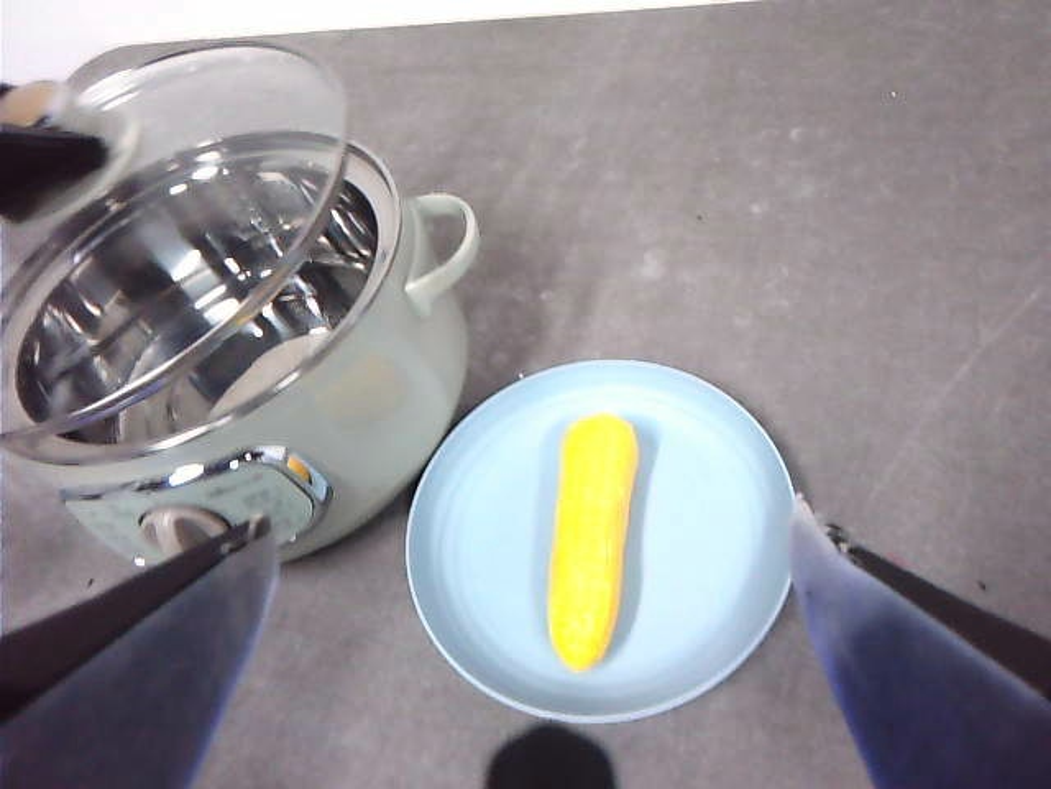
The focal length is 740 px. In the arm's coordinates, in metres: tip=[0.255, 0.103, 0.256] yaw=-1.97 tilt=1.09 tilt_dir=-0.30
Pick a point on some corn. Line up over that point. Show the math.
Corn: at (592, 535)
Spot straight below the gripper: below the image
Error right in the image ≈ -0.010 m
Error up in the image ≈ 0.115 m
Image right, in the arm's axes = (cos(yaw), sin(yaw)) = (cos(-1.97), sin(-1.97)) = (-0.389, -0.921)
Image up, in the arm's axes = (-sin(yaw), cos(yaw)) = (0.921, -0.389)
Move = error right × image right + error up × image up = -0.010 × (-0.389, -0.921) + 0.115 × (0.921, -0.389) = (0.110, -0.036) m
Target = tip + move = (0.255, 0.103) + (0.110, -0.036) = (0.365, 0.067) m
Length of the move = √(0.110² + (-0.036)²) = 0.116 m
Lined up before moving (within 0.02 m)? 0.116 ≥ 0.02, so no
